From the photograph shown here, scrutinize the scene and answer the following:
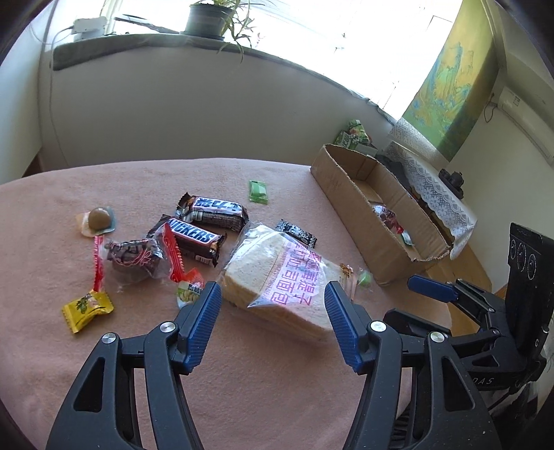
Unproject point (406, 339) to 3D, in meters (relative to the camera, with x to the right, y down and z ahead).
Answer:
(0.056, 0.046, 0.068)

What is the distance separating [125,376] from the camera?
53mm

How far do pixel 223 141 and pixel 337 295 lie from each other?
0.705 meters

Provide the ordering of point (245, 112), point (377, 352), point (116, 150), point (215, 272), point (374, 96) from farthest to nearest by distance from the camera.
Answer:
point (374, 96) > point (245, 112) > point (116, 150) > point (215, 272) > point (377, 352)

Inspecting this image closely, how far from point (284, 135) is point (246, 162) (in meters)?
0.527

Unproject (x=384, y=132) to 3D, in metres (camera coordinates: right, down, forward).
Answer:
(0.616, -0.540, 0.978)

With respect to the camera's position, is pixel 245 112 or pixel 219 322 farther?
pixel 245 112

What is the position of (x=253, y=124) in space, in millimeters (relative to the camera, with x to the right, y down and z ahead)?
(-67, -370, 683)

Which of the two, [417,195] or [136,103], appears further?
[417,195]

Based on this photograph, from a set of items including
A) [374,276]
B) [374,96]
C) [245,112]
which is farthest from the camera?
[374,96]

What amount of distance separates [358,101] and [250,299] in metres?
0.954

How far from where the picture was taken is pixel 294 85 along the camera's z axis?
614 millimetres

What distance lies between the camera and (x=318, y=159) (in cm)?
35.8

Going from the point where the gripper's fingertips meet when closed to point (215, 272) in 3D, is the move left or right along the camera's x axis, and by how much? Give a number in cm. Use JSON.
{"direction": "left", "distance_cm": 5.3}

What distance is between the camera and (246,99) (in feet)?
1.957

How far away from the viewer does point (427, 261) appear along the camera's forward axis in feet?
0.719

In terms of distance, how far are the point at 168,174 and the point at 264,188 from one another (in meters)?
0.133

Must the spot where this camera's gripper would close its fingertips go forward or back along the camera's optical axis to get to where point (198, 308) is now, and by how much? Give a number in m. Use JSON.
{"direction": "back", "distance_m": 0.041}

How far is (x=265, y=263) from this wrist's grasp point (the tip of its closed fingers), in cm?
4.1

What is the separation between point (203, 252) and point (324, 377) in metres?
0.155

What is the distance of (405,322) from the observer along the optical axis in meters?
0.119

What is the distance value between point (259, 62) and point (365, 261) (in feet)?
2.062

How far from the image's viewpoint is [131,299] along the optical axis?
138 mm

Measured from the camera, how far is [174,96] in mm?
479

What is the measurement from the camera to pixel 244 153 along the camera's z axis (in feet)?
2.514

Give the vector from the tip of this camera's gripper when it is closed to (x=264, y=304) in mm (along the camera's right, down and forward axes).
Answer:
(-6, 18, 15)

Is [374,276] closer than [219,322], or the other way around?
[219,322]
